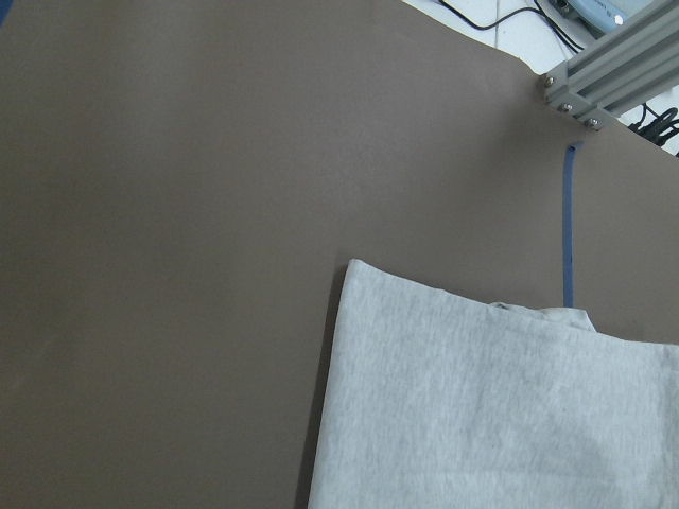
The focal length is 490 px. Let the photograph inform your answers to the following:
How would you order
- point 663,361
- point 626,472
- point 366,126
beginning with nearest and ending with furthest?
point 366,126, point 626,472, point 663,361

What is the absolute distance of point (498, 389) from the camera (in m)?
0.32

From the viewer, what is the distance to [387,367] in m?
0.29

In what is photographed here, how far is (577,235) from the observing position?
0.40 metres

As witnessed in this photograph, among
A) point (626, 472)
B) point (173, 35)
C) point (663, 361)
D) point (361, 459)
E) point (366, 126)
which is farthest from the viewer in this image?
point (663, 361)

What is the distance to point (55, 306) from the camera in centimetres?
22.4

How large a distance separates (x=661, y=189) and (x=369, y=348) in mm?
366

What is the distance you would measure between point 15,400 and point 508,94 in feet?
1.28

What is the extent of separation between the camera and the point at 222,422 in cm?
24.4

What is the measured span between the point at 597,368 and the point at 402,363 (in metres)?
0.17

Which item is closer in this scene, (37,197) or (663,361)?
(37,197)

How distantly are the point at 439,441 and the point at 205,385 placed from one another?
14.1cm

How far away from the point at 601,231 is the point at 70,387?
399 millimetres

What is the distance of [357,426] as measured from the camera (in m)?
0.27

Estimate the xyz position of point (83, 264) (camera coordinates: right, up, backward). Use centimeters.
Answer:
(-12.2, -0.3, -23.4)

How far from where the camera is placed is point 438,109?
36.5 centimetres

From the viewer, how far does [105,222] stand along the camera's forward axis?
243 millimetres

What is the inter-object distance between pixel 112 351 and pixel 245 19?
0.703ft

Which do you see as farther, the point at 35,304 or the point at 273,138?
the point at 273,138

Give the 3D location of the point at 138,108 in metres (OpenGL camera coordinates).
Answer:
(-0.108, 0.080, -0.265)

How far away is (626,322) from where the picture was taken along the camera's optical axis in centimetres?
40.0

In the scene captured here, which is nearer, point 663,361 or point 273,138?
point 273,138

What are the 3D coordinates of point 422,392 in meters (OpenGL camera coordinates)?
(0.049, -0.081, -0.294)
